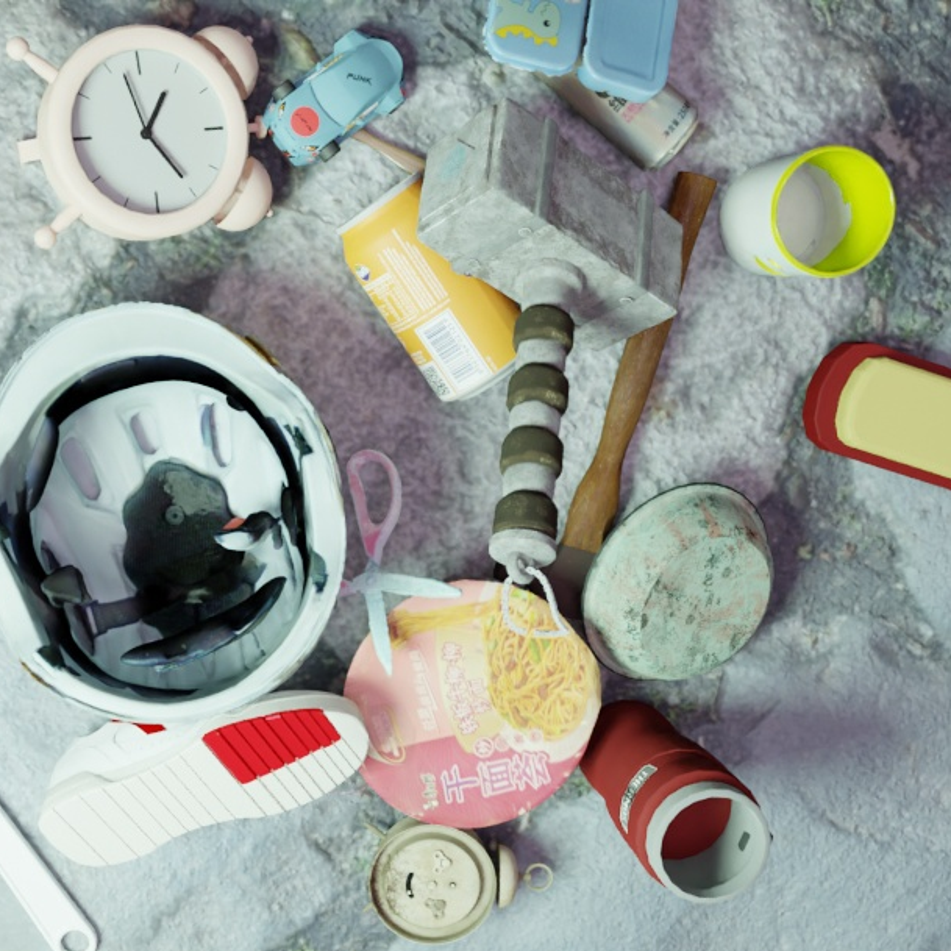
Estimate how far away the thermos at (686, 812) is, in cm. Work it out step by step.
Opposite edges: (596, 722), (753, 880)
Actual span across the view ≈ 15.4 cm
Apparent span = √((753 - 596)² + (880 - 722)²) = 223 px
Focal length ≈ 1430 px
Depth = focal length × actual span / apparent span = 1430 × 15.4 / 223 = 98.8 cm
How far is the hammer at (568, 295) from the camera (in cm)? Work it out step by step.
Opposite edges: (449, 135), (551, 597)
Actual span across the view ≈ 29.2 cm
Apparent span = √((551 - 449)² + (597 - 135)²) = 473 px
Depth = focal length × actual span / apparent span = 1430 × 29.2 / 473 = 88.3 cm
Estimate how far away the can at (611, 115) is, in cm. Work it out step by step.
Opposite edges: (577, 61), (681, 150)
Actual span across the view ≈ 9.1 cm
Apparent span = √((681 - 577)² + (150 - 61)²) = 137 px
Depth = focal length × actual span / apparent span = 1430 × 9.1 / 137 = 95.0 cm
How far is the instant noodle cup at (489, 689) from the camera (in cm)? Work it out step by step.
Opposite edges: (343, 694), (602, 694)
Actual span across the view ≈ 18.6 cm
Apparent span = 602 - 343 = 259 px
Depth = focal length × actual span / apparent span = 1430 × 18.6 / 259 = 102.7 cm
